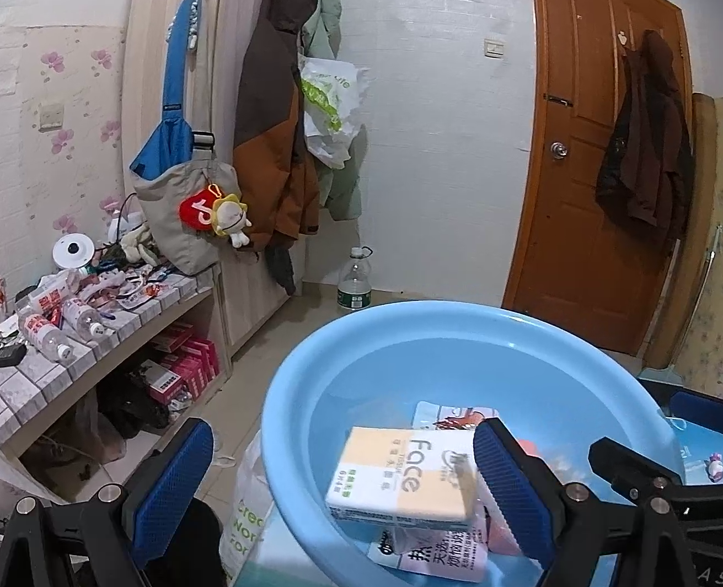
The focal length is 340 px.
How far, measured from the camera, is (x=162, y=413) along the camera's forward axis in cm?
77.3

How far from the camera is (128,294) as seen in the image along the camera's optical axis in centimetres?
70.3

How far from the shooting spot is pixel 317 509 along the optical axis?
0.348 feet

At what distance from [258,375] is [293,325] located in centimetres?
37.1

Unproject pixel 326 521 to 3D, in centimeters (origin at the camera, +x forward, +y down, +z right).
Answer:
(10.1, 8.1, -1.2)

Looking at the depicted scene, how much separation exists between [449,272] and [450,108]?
0.75 m

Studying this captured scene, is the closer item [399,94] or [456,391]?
[456,391]

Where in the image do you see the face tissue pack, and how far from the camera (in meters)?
(399,475), 0.128 meters

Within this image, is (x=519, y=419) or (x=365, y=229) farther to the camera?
(x=365, y=229)

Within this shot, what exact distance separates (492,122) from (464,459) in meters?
1.47

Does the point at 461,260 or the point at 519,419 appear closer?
the point at 519,419

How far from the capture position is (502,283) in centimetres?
152.0

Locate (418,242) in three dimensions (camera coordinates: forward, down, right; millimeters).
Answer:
(1541, -238, 262)

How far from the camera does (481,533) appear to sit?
0.17 metres

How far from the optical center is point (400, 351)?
26.3cm

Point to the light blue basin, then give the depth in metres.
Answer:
(288,393), 0.167 metres

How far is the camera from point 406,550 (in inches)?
6.13

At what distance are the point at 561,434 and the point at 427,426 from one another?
0.382ft

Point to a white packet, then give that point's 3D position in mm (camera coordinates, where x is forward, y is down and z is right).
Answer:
[446, 561], at (148, 155, 53)

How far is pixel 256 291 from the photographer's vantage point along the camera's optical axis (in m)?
1.21
